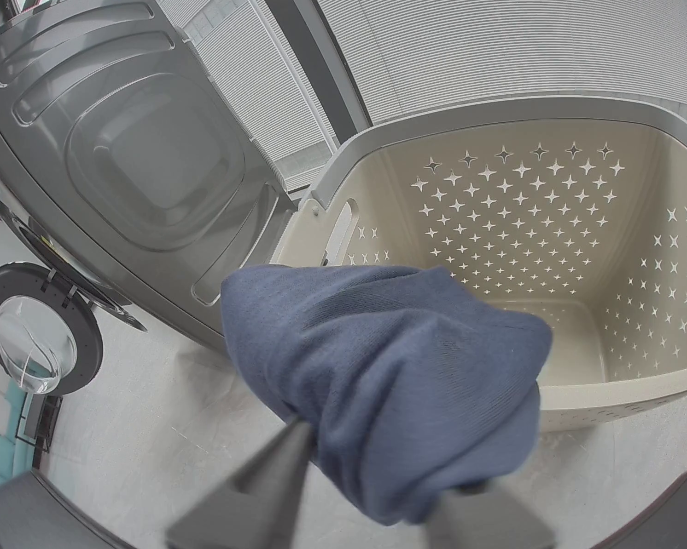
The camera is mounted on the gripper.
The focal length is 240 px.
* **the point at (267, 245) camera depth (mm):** 482
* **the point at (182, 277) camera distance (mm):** 317
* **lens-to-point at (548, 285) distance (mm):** 324
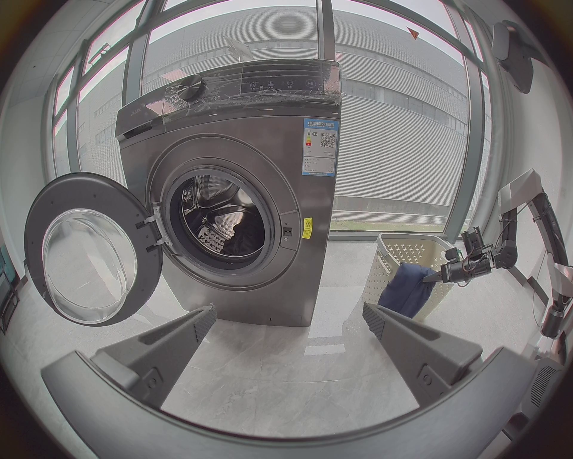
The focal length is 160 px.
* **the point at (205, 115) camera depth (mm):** 247
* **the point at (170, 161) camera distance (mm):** 303
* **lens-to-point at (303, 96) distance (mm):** 224
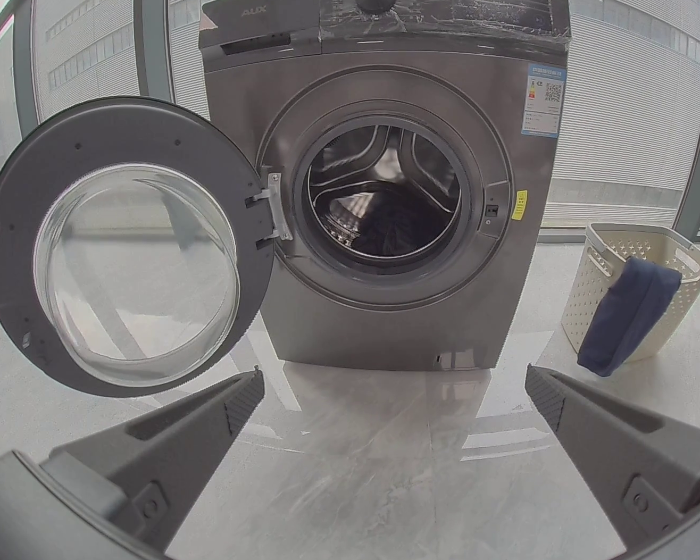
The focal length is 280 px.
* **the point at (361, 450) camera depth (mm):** 574
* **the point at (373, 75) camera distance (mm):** 329
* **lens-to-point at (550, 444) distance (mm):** 491
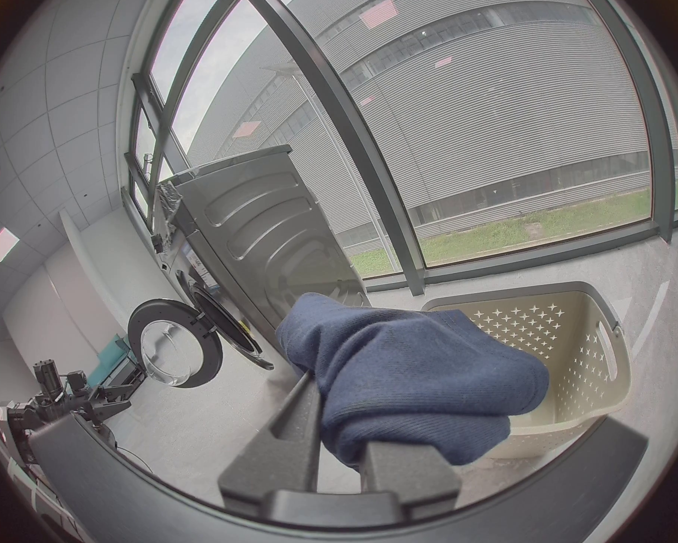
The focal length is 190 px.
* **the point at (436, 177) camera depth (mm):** 732
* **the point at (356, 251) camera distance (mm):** 1155
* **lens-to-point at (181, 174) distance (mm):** 281
